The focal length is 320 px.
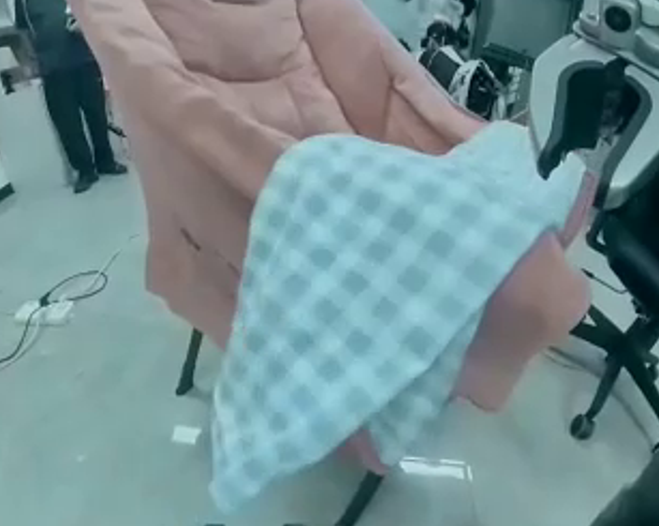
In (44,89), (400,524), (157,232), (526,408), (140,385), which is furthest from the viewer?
(44,89)

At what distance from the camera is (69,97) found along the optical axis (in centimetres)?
170.0

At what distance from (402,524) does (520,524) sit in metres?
0.305

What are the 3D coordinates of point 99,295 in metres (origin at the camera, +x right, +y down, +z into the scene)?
(-0.818, 0.074, 0.980)

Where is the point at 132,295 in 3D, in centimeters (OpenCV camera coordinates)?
(-69.0, 8.3, 100.5)

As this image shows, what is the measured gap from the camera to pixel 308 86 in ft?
2.145

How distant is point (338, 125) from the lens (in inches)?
26.62

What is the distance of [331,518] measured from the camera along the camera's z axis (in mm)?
522

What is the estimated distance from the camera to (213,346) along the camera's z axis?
0.864 meters

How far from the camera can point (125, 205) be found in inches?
65.31

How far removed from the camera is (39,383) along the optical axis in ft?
2.041

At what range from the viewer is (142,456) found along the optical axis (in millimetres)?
537

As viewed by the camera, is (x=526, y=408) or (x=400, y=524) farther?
(x=526, y=408)

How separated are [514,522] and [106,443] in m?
0.984

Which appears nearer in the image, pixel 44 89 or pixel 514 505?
pixel 514 505

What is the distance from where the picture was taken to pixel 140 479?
0.490m

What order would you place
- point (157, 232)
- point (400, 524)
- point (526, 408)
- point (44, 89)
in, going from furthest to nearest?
point (44, 89)
point (526, 408)
point (400, 524)
point (157, 232)

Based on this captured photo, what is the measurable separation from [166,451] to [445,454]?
26.30 inches

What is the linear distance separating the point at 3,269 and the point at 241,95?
4.715 ft

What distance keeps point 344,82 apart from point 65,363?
1.020m

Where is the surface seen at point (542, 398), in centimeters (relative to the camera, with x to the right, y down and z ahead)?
(68.2, 36.8, 90.0)

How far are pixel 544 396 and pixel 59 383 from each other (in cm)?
146.1

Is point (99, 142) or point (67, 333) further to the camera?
point (99, 142)
